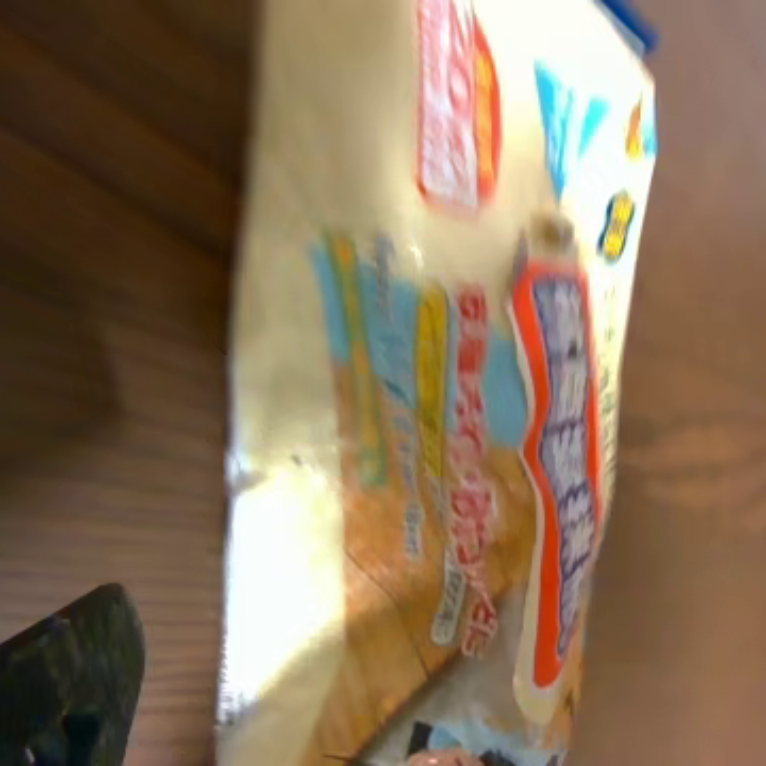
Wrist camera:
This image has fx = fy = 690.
Query: How far should the end effector advance along its axis to be level with the packet?
[a] 107 mm
[b] 183 mm
[c] 63 mm
[d] 37 mm
Result: [c]
Query: Does reaching the packet mean moving the hand left or right?
[a] left
[b] right
Result: [a]
